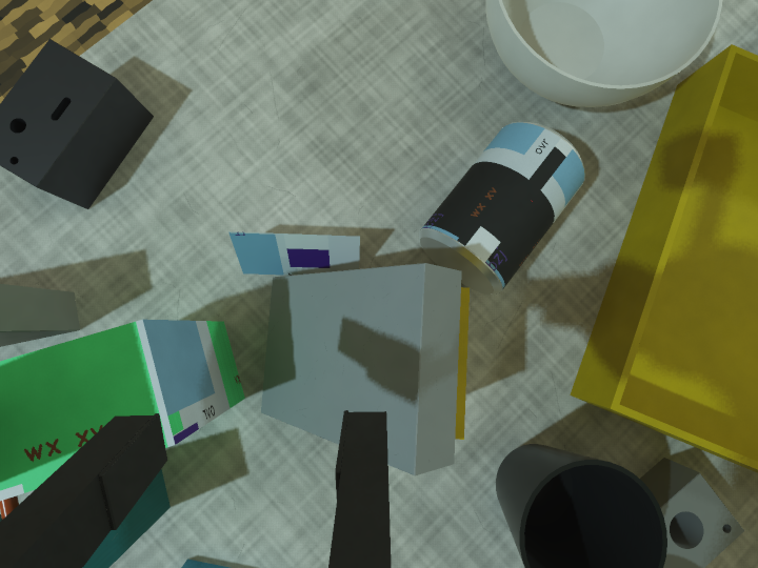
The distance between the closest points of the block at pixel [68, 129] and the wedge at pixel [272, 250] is 4.7in.
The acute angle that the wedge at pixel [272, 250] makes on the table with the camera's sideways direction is 1°.
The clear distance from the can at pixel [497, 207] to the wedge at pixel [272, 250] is 1.7in.
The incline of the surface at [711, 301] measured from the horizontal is 0°.
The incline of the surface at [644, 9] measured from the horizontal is 45°.
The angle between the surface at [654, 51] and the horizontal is 52°.
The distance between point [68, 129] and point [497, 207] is 11.6in.
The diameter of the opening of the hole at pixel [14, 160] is 0.2in.
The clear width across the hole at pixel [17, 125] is 0.4in.
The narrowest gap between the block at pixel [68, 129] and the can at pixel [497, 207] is 9.3in.
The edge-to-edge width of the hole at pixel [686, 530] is 1.0in.
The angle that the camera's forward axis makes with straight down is 6°.
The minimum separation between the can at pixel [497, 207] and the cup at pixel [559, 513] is 4.5in.
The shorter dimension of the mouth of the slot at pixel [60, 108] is 0.2in.
